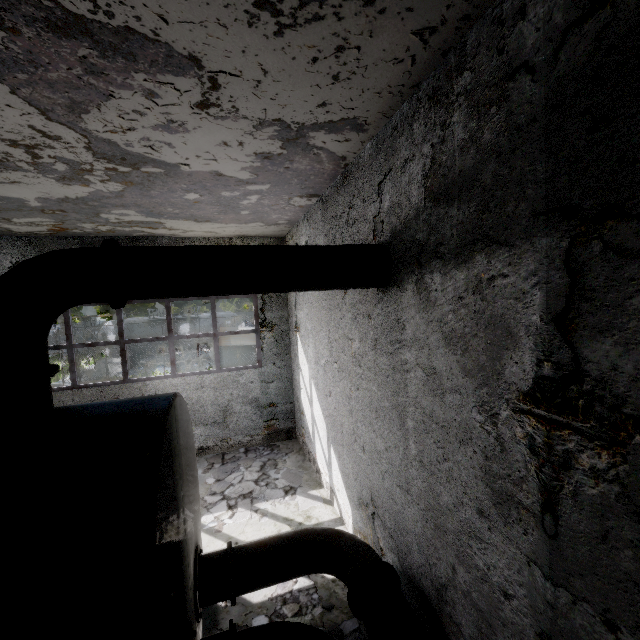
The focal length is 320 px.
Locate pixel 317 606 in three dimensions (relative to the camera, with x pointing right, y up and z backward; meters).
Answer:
(-0.04, -4.45, -4.96)

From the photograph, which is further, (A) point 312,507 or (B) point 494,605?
(A) point 312,507

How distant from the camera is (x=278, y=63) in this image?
2887 millimetres

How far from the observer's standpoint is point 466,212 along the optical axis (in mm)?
2828

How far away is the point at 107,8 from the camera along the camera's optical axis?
227 centimetres

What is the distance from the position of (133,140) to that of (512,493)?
18.3ft

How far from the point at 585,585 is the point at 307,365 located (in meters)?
7.07

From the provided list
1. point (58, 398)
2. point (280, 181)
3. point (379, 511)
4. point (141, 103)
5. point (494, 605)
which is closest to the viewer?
point (494, 605)

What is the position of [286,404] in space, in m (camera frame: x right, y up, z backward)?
(-1.14, -2.89, -10.93)

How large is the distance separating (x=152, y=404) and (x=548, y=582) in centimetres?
380

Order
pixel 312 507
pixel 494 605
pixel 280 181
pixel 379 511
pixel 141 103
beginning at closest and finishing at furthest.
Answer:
pixel 494 605 → pixel 141 103 → pixel 379 511 → pixel 280 181 → pixel 312 507

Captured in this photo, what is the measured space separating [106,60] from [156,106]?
2.20 ft

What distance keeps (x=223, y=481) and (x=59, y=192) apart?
753 cm

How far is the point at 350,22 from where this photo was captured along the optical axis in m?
2.50

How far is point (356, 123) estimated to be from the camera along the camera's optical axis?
13.0 feet

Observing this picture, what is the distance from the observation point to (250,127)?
12.8ft

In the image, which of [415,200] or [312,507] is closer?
[415,200]

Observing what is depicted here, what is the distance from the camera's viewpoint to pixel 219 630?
4.70m

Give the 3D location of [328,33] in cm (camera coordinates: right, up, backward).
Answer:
(7, 232, -259)

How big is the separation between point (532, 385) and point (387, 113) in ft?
11.0

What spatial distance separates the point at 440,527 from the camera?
3535mm

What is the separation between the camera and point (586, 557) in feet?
6.77
